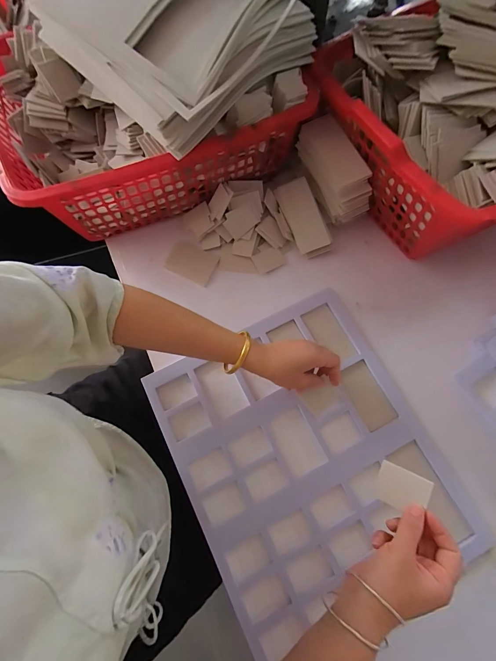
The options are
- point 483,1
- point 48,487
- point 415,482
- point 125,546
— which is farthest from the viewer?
point 483,1

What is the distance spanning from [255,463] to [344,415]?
0.500ft

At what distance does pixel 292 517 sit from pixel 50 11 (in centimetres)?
76.7

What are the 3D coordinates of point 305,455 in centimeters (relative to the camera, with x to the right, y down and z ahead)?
(8.4, 18.2, 44.7)

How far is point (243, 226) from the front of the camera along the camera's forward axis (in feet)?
1.79

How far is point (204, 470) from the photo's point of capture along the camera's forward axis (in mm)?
442

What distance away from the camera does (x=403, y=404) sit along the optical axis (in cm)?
47.4

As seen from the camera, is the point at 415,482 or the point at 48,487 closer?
the point at 48,487

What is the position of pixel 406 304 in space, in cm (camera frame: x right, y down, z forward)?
(26.2, -4.3, 50.7)

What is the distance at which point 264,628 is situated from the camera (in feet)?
1.28

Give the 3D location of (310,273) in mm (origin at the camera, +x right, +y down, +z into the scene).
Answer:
(112, -102, 546)

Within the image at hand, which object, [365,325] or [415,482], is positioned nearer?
[415,482]

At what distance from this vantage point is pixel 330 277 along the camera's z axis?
538mm

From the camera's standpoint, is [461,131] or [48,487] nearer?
[48,487]

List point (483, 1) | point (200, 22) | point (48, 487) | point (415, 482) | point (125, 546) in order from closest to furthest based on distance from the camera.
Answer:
1. point (48, 487)
2. point (125, 546)
3. point (415, 482)
4. point (200, 22)
5. point (483, 1)

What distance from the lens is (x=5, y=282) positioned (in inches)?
10.20

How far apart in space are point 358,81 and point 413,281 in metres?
0.33

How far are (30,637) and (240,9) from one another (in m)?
0.61

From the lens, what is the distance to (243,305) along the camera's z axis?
0.53 m

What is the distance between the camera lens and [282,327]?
51.1cm

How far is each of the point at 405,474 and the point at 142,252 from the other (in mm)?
519

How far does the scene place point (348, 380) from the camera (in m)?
0.48

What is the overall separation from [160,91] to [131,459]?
46.8 cm
